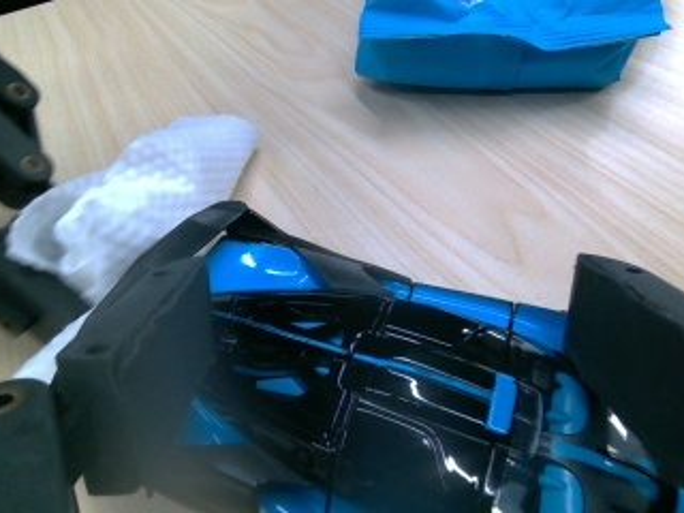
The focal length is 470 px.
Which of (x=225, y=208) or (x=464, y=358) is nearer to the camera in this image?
(x=464, y=358)

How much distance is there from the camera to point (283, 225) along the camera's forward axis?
16.6 centimetres

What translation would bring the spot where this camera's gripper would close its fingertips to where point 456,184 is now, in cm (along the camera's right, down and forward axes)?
(3.1, -3.3, 5.7)

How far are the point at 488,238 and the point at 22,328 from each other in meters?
0.136

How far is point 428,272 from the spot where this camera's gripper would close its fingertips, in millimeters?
37

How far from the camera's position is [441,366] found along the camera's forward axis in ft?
0.287

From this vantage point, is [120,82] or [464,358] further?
[120,82]

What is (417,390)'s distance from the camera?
0.085 metres

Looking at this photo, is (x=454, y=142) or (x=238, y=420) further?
(x=454, y=142)

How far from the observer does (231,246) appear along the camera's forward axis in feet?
0.353

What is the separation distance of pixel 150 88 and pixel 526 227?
20.0 centimetres

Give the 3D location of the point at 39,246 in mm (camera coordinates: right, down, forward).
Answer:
(-67, -2, 104)

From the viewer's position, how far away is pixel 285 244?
0.108 m

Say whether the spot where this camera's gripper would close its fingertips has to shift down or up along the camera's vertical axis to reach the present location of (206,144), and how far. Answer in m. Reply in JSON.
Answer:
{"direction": "up", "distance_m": 0.041}

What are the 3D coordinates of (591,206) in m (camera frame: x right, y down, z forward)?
(0.084, -0.017, 0.155)

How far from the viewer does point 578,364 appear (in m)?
0.085

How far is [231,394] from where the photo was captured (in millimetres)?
85

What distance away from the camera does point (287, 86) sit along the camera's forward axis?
228 millimetres

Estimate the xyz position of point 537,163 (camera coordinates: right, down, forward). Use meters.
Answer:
(0.073, -0.035, 0.172)

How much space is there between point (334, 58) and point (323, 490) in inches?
8.45

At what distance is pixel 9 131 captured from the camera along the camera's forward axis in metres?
0.122

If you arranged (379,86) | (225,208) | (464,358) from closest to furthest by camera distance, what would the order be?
(464,358)
(225,208)
(379,86)

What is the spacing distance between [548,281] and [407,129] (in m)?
0.090

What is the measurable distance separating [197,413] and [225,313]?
2.1cm

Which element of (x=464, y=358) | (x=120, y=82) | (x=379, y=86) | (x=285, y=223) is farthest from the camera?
(x=120, y=82)

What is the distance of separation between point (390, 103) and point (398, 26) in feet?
0.131

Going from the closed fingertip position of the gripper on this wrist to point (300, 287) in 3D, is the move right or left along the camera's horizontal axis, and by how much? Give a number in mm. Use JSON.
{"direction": "left", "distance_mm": 21}
